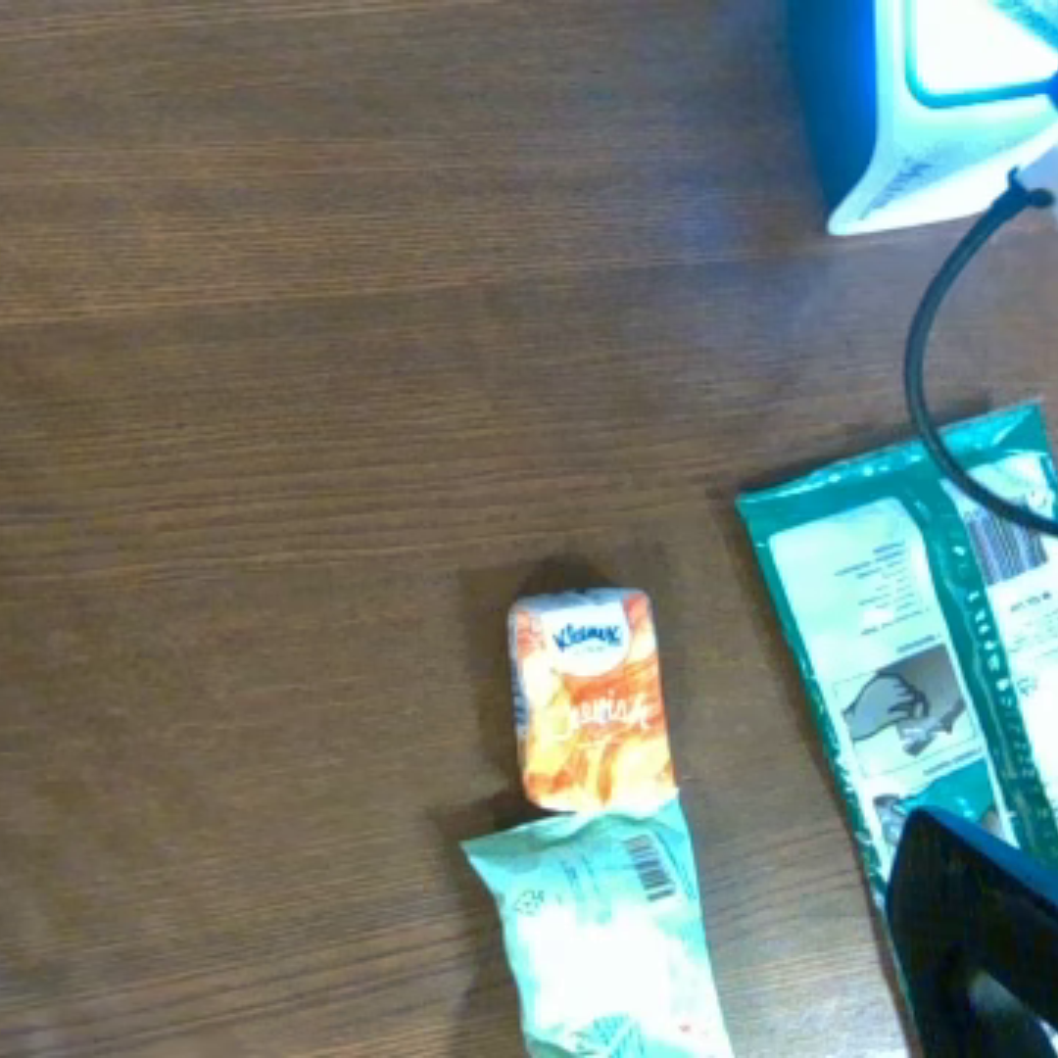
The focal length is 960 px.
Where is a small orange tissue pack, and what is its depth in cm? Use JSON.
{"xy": [583, 636], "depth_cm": 34.8}
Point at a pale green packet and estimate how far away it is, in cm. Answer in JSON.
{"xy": [941, 630], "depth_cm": 37.7}
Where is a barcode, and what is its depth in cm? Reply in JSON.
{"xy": [648, 862], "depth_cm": 34.1}
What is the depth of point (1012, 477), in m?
0.394
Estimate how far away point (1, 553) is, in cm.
35.0
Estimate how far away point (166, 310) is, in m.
0.367
